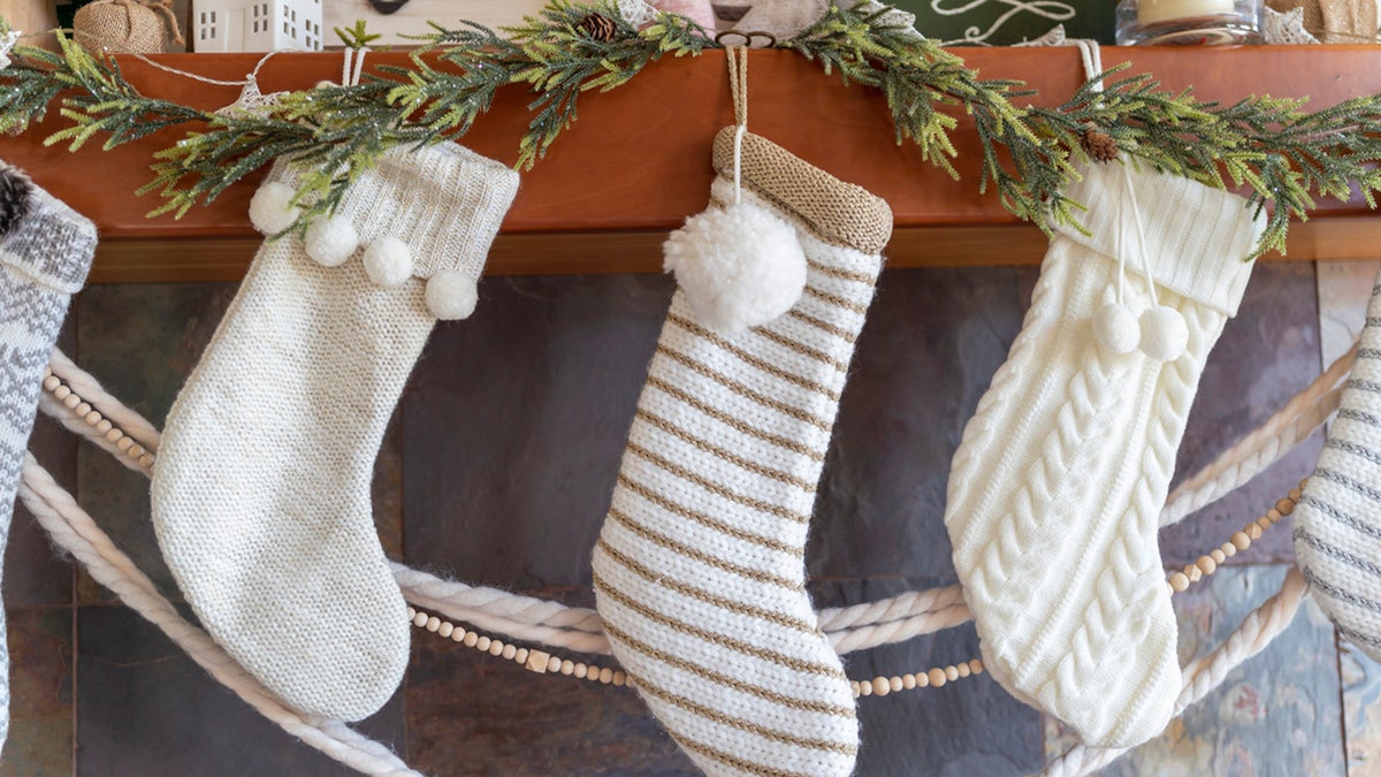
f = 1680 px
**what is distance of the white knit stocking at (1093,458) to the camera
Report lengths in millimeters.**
1307 mm

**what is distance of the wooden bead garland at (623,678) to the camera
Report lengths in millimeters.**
1344 mm

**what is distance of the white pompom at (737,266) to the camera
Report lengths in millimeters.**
1233 mm

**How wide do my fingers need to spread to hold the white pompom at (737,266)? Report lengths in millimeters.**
107 mm

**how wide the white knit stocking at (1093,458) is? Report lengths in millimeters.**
162 mm

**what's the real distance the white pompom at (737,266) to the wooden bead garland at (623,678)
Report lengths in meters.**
0.351 m

